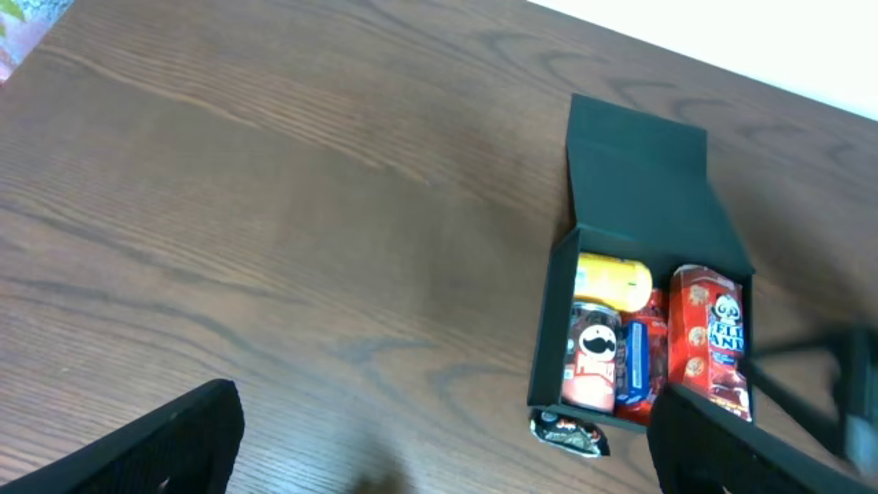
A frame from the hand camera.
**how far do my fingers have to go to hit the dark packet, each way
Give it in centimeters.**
Right by 13.2 cm, down by 29.5 cm, forward by 24.9 cm.

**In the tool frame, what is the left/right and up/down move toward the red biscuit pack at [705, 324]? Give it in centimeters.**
Right by 26.1 cm, down by 18.9 cm.

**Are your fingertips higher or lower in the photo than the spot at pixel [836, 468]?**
Higher.

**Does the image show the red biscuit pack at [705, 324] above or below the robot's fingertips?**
Above.

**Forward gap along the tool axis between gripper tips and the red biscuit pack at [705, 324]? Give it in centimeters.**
Around 28.8 cm.

